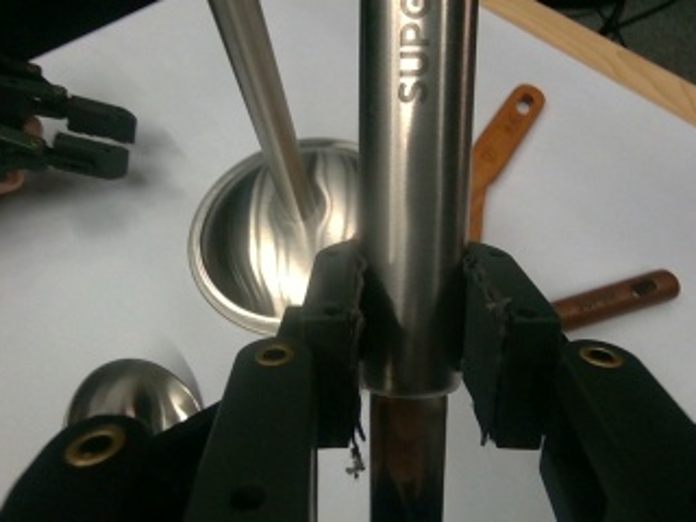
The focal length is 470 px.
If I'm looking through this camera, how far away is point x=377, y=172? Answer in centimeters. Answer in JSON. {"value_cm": 9.2}
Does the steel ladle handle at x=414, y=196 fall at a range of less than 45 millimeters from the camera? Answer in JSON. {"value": false}
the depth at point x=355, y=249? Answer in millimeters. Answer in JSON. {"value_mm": 100}
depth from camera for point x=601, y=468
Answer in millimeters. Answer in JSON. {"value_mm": 55}
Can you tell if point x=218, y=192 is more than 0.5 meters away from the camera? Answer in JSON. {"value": false}
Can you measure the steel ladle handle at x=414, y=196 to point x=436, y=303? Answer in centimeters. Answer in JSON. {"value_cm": 2.1}
